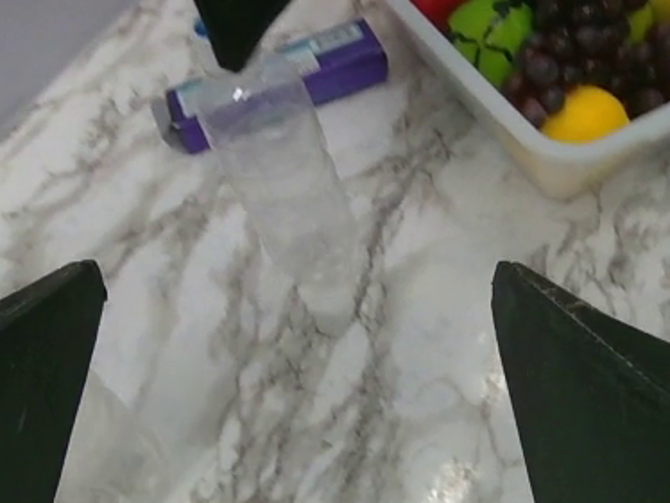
estimated 3D distance, the surface at (x=235, y=405) to the surface at (x=33, y=208): 26.8 cm.
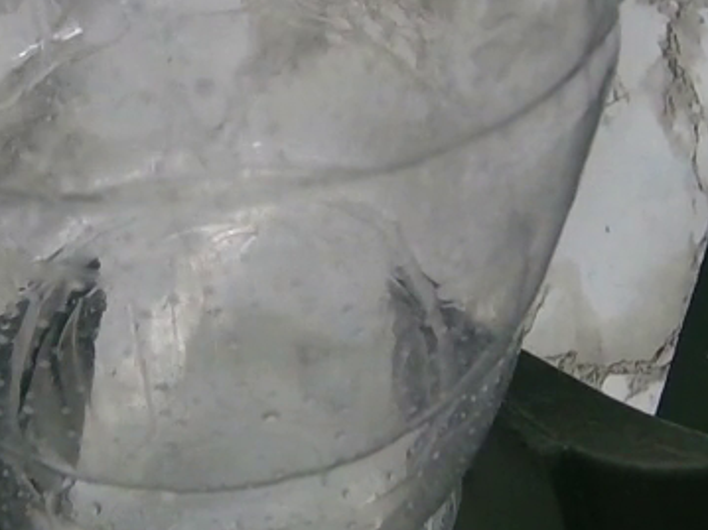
estimated 3D distance, the surface at (x=578, y=243) to the surface at (x=667, y=292): 4.1 cm.
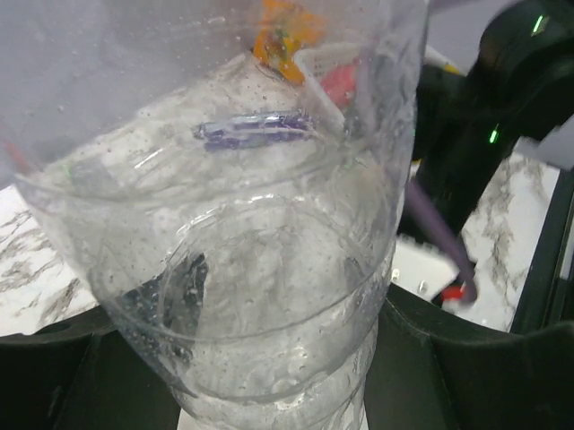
estimated 3D distance, the surface at (x=488, y=376) to the surface at (x=396, y=409): 4.0 cm.
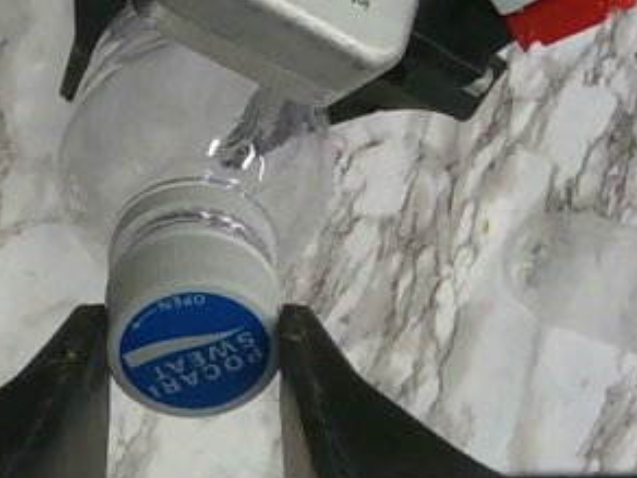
estimated 3D distance, the surface at (x=481, y=219) to the surface at (x=467, y=343): 7.0 cm.
